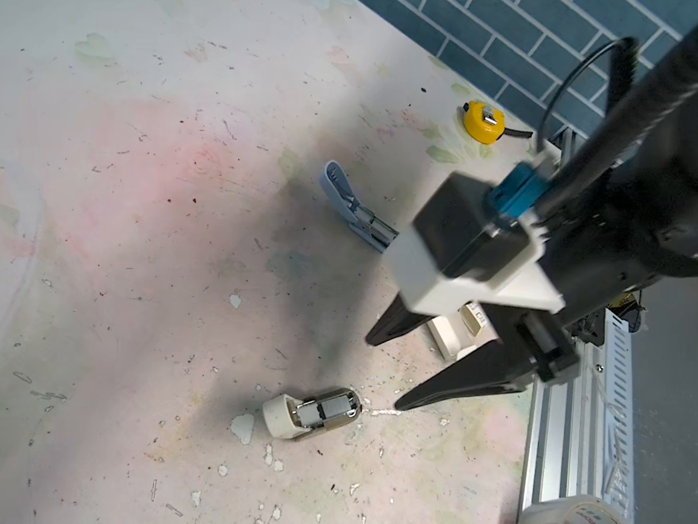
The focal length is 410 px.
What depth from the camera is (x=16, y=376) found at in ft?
0.836

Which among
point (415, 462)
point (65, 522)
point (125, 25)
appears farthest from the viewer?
point (125, 25)

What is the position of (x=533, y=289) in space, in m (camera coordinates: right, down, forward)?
(0.081, 0.013, 0.184)

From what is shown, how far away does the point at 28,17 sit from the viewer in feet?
1.353

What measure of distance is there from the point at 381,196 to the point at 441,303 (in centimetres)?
33.4

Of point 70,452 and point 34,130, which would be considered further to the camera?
point 34,130

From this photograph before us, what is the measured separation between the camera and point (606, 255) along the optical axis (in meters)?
0.194

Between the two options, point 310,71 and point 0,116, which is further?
point 310,71

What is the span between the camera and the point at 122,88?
1.353 ft

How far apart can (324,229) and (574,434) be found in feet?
1.074

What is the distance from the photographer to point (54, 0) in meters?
0.437

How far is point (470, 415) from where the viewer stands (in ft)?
1.247

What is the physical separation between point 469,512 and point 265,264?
0.880 feet

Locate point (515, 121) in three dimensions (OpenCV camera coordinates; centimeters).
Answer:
(27.0, -20.7, 70.6)

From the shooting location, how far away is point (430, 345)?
40.3 centimetres

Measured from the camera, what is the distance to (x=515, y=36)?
2.302 ft

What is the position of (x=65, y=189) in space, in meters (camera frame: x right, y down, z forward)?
(-0.234, -0.054, 0.336)

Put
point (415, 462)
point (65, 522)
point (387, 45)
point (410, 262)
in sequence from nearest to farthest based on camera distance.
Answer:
point (410, 262) < point (65, 522) < point (415, 462) < point (387, 45)

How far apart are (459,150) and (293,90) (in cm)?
24.0

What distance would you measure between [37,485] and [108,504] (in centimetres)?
4.2

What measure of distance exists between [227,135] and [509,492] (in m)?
0.424

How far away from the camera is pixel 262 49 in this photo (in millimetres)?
530

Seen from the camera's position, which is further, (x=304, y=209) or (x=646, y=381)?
(x=646, y=381)
